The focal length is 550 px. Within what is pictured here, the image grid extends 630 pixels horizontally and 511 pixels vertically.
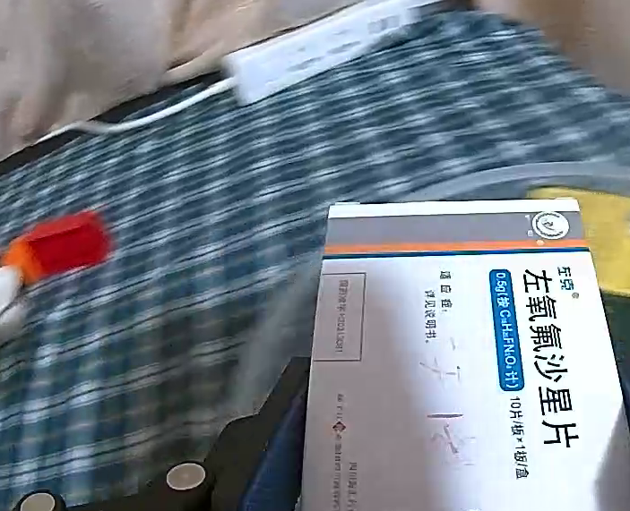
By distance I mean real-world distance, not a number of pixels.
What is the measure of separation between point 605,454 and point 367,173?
10.37 inches

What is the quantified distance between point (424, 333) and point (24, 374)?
0.920ft

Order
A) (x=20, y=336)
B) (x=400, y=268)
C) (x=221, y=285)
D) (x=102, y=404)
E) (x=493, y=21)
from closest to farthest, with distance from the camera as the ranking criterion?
(x=400, y=268), (x=102, y=404), (x=221, y=285), (x=20, y=336), (x=493, y=21)

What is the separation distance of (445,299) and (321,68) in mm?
416

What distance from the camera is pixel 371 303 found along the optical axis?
118 mm

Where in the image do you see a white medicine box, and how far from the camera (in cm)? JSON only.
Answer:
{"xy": [469, 425], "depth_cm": 9.6}

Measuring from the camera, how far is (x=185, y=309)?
294 mm

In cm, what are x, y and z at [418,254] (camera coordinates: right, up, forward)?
(2.3, 0.0, 12.3)

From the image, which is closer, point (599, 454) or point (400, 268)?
point (599, 454)

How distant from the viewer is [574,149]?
0.955 ft

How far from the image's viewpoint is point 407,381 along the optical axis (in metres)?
0.104

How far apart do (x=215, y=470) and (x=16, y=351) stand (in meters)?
0.291

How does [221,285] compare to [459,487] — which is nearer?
[459,487]

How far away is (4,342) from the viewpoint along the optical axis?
0.328 m

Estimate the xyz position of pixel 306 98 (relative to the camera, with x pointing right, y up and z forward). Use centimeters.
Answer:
(-1.1, 13.0, 45.4)

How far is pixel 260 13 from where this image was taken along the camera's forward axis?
17.65 inches

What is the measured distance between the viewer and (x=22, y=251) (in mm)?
370

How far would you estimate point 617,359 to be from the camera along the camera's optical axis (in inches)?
3.94
